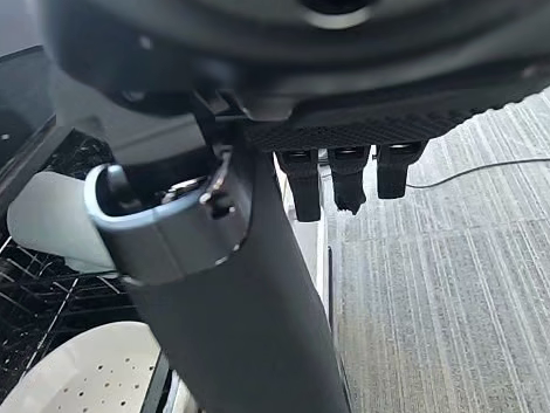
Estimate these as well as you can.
depth from camera for pixel [266, 115]
58 mm
Pixel [538, 202] — depth?
767 mm
If I'm looking through this camera, how far away is pixel [432, 335]?
645 mm
At what distance from the camera does pixel [366, 298] appear?
746 mm
Find the distance between pixel [64, 410] and the camera.
313 mm
More than 30 mm between the camera and pixel [248, 377]?
yes
How much distance lies between pixel [538, 202] and pixel [432, 335], point to point?
411 mm
Say the depth of pixel [446, 305].
674 mm
